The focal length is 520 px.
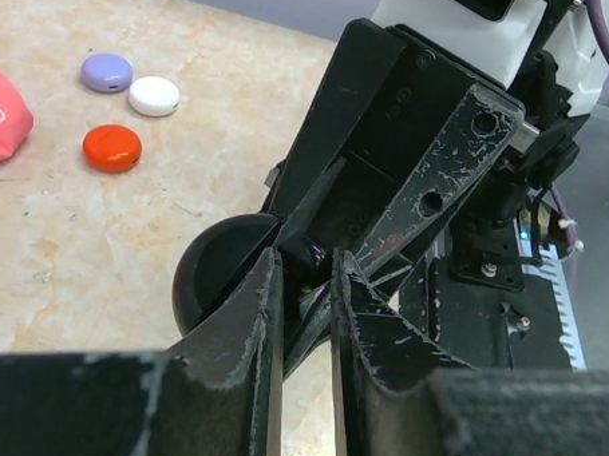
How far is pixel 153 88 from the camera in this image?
1.674 feet

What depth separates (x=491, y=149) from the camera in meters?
0.173

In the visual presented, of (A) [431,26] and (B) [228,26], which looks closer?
(A) [431,26]

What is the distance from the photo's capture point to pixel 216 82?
571 millimetres

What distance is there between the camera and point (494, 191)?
1.550 feet

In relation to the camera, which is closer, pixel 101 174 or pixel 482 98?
pixel 482 98

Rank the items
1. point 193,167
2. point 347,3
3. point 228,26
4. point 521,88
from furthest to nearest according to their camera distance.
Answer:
point 347,3, point 228,26, point 193,167, point 521,88

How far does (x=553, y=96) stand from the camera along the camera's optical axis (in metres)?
0.301

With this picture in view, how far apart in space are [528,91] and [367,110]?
0.505 ft

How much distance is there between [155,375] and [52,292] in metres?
0.376

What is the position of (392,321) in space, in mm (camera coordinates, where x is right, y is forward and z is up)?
(16, 95, -17)

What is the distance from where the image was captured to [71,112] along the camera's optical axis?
489 millimetres

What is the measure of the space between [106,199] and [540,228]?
415 millimetres

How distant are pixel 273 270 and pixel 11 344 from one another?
28.7 centimetres

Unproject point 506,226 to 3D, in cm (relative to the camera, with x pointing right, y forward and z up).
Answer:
(19.4, 50.2, 0.2)

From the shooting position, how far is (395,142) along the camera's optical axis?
202 mm

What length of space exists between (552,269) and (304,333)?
0.401m

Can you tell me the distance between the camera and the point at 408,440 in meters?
0.049

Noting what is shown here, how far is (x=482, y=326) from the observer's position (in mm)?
433

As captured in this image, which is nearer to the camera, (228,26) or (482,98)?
(482,98)

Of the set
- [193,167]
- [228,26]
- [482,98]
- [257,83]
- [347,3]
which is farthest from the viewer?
[347,3]

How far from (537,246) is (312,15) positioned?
0.441m

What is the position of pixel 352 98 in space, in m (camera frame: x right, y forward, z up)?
(0.017, 0.184, 0.046)
